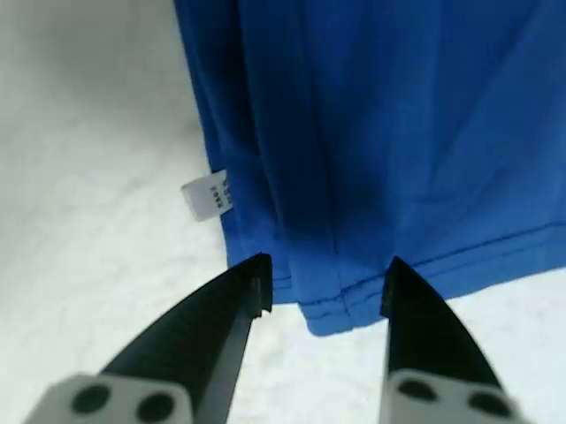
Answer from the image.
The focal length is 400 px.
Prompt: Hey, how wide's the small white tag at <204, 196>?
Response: 15 mm.

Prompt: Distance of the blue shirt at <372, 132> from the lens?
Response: 136 mm.

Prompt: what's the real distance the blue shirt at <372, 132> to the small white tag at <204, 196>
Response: 63 mm.

